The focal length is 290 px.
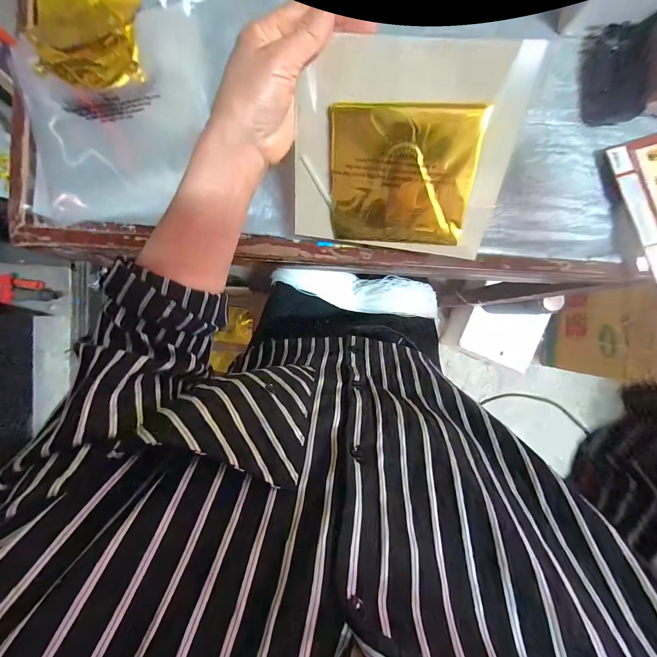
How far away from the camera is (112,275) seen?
0.250 meters

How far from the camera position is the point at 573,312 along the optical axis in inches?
37.48

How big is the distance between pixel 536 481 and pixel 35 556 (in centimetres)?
30.8

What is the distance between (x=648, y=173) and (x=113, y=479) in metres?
0.624

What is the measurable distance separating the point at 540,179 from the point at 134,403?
512 millimetres

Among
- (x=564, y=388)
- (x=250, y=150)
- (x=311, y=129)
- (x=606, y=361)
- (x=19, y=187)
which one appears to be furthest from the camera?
(x=564, y=388)

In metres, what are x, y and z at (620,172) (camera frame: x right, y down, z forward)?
(0.362, -0.193, 0.366)

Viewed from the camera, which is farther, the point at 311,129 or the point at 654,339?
the point at 654,339

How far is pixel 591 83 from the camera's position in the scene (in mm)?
378

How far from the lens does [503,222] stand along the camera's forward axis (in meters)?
0.380

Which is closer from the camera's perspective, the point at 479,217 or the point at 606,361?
the point at 479,217

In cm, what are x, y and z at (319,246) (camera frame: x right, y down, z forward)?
(-1.1, -10.5, 37.6)

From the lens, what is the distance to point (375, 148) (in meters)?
0.269

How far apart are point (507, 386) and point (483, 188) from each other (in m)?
1.121

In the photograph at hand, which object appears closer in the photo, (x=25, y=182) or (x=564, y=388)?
(x=25, y=182)

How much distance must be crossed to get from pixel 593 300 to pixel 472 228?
0.889m

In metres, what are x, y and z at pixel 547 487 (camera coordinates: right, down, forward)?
(0.161, 0.117, 0.218)

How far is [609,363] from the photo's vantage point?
849 millimetres

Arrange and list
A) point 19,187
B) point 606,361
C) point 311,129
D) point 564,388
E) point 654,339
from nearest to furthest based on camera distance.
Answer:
1. point 311,129
2. point 19,187
3. point 654,339
4. point 606,361
5. point 564,388

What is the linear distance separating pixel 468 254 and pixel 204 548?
12.57 inches

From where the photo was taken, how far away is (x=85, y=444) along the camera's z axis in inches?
7.67

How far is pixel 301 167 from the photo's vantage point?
0.979ft

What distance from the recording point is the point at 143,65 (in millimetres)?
374
